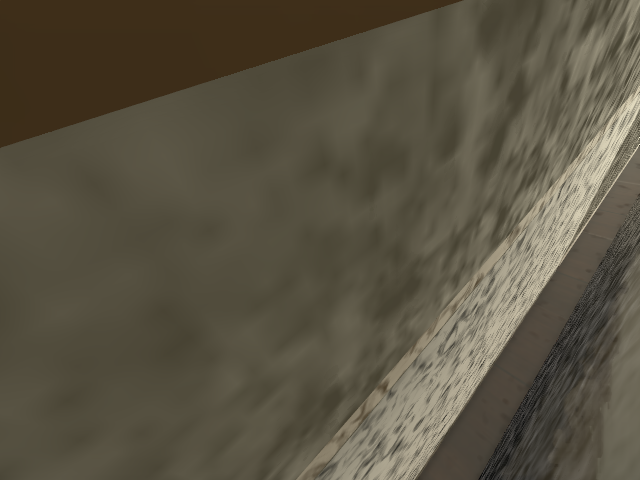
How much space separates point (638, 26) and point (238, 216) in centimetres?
57.6

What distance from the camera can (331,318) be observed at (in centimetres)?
13.6

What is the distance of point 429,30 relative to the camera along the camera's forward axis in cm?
10.1

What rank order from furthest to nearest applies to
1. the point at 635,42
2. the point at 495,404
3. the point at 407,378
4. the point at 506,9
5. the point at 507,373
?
the point at 507,373, the point at 495,404, the point at 635,42, the point at 407,378, the point at 506,9

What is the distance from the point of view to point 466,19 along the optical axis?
113 mm

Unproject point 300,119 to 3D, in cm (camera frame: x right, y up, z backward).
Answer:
(-0.6, 3.8, -8.1)

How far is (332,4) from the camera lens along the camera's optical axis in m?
0.073

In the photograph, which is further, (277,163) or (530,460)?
(530,460)

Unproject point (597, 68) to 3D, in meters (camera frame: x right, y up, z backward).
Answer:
(0.307, 0.190, -0.286)

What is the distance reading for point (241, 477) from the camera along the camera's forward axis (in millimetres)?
140

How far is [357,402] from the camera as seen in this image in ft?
0.687

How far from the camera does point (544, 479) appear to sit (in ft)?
0.699

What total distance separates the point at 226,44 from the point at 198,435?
0.137 metres

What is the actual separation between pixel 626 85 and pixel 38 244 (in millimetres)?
776

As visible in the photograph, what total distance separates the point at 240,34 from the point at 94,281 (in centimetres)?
6.9

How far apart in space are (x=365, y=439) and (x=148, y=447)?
0.799 feet

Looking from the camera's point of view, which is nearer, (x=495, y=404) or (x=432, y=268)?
(x=432, y=268)

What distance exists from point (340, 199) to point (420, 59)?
0.065 m

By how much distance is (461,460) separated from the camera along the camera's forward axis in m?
0.828

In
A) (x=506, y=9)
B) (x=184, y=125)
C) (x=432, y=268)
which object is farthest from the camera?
(x=432, y=268)

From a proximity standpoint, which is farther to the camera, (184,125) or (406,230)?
(406,230)

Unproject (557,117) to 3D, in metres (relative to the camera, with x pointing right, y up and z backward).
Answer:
(0.239, 0.123, -0.260)

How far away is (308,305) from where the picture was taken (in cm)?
11.9
